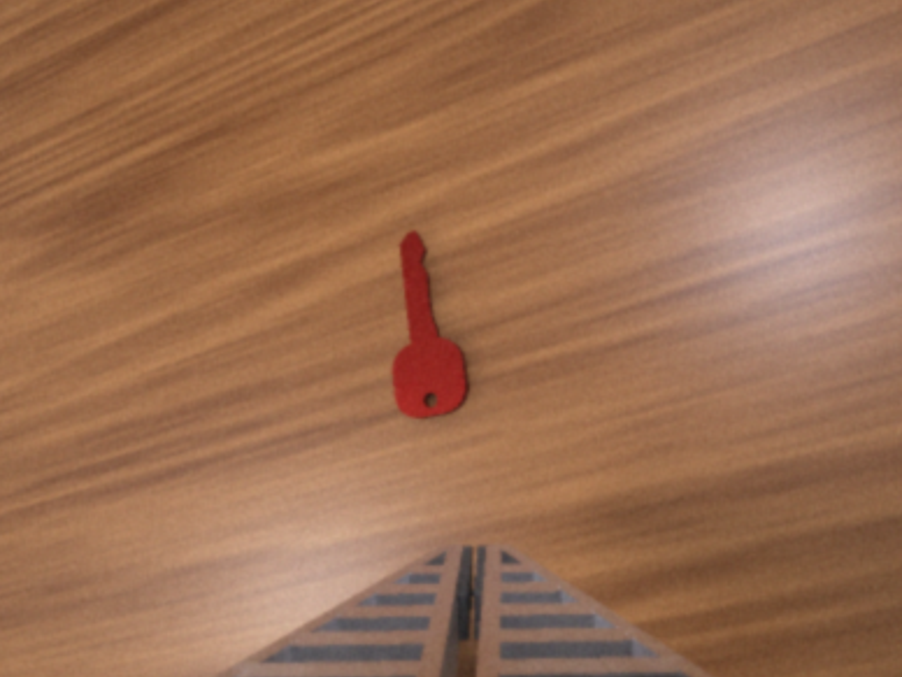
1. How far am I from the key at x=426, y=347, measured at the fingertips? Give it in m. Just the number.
0.062
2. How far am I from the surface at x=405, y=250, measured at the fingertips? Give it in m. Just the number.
0.089
